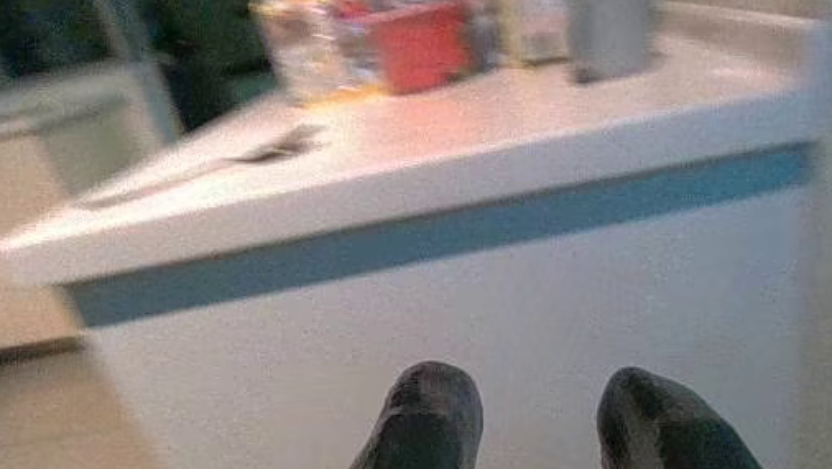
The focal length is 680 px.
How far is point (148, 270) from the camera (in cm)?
45.3
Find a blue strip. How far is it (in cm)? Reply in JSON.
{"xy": [270, 269], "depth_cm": 45.7}
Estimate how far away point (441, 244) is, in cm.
45.3
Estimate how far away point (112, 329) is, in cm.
47.9
